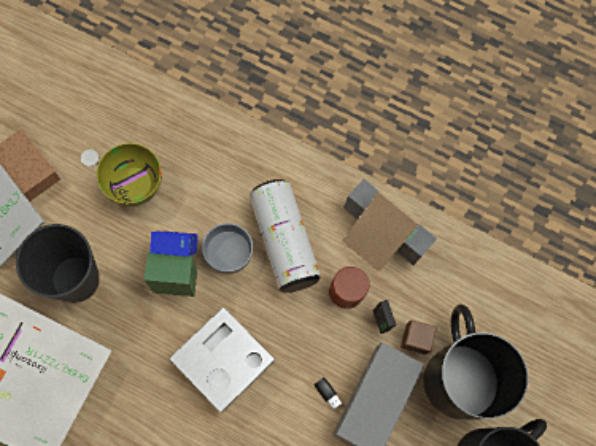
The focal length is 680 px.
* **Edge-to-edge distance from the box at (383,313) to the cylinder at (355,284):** 1.7 cm
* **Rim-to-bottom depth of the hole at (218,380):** 0.7 cm
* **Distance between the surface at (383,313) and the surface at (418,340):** 5.7 cm
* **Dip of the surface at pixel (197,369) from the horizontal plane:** 0 degrees
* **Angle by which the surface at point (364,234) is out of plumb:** 35 degrees
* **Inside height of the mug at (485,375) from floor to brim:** 8.9 cm
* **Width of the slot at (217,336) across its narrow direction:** 1.5 cm
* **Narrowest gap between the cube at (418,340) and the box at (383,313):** 1.9 cm
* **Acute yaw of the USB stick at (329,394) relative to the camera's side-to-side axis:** 53 degrees
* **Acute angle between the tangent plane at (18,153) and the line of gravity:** 90 degrees
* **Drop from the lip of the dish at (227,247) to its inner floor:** 2.2 cm
